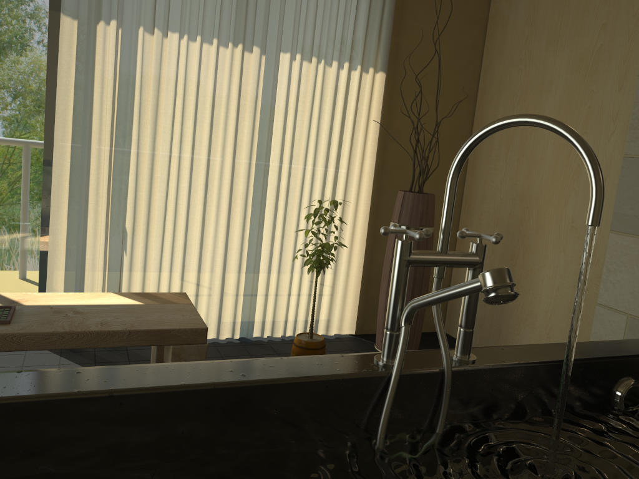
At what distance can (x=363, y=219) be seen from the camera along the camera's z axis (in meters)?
3.37

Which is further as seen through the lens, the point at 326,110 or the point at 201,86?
the point at 326,110

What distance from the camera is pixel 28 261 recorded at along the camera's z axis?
9.43 ft

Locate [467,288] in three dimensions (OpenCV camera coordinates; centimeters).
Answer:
(23, 9, 85)

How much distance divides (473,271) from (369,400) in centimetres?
31

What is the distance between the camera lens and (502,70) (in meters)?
3.37

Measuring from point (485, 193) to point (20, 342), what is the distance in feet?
8.73

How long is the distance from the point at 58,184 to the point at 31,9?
2.84ft

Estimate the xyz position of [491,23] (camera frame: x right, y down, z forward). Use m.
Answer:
(1.08, -1.31, 3.48)

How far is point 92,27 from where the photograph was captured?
263 centimetres

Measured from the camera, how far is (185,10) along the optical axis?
276cm

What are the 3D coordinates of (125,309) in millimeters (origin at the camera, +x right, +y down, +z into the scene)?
(-794, 319, 2261)

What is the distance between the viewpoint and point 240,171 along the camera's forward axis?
118 inches

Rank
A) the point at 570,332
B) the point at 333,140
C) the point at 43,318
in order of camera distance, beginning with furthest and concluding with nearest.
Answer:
the point at 333,140
the point at 43,318
the point at 570,332

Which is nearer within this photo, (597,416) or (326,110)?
(597,416)

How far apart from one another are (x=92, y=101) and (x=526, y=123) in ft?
7.62

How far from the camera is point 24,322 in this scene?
78.3 inches

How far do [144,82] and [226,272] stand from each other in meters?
1.08

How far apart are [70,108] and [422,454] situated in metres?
2.39

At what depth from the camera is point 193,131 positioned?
2.89 m

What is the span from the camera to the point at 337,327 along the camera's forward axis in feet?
11.3

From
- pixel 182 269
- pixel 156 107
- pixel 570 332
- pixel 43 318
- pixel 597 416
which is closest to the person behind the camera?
pixel 570 332

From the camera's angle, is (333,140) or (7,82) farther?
(333,140)
